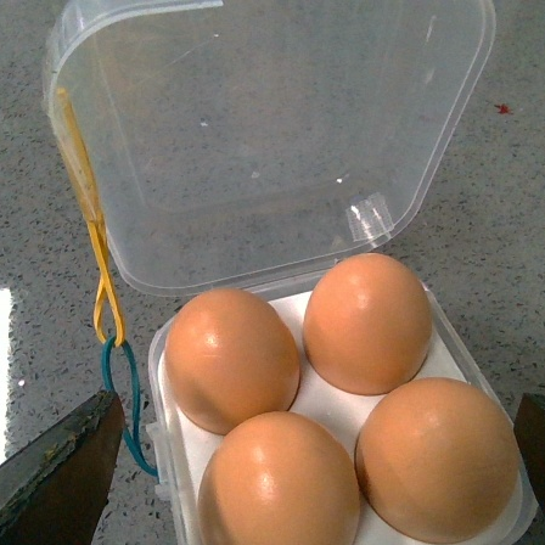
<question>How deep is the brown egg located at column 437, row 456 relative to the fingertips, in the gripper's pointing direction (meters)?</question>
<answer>About 0.006 m</answer>
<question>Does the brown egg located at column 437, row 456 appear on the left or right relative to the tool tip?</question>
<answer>Right</answer>
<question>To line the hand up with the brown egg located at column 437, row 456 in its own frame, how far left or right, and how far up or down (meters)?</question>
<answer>0.032 m to the right, 0.022 m down</answer>
